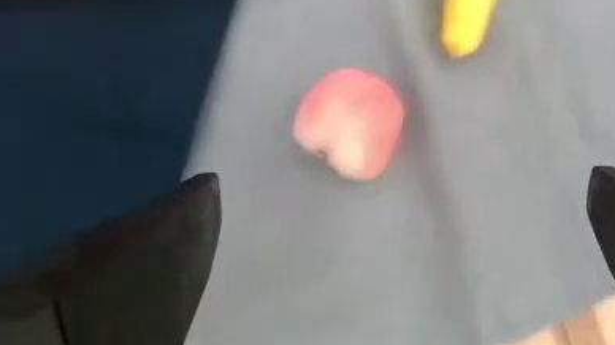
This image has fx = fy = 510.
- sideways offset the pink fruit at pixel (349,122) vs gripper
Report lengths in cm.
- 1.2 centimeters to the left
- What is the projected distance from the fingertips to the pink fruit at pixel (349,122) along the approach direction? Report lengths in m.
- roughly 0.042 meters
